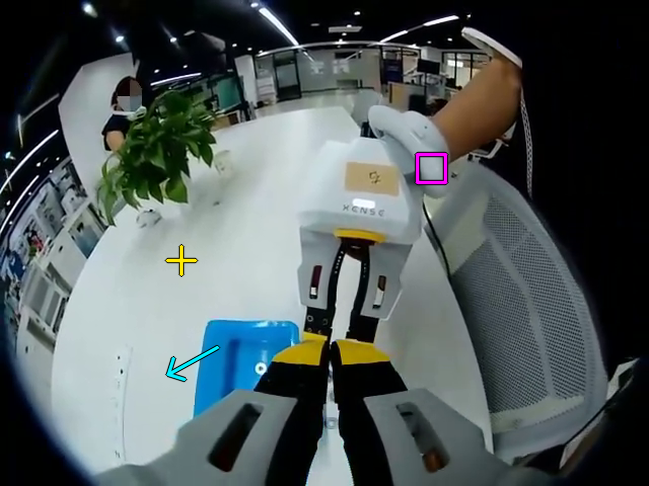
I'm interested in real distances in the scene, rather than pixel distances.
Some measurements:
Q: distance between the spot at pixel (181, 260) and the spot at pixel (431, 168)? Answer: 478mm
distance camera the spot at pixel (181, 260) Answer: 384mm
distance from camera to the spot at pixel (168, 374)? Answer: 214mm
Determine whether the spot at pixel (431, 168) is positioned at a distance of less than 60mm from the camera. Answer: No
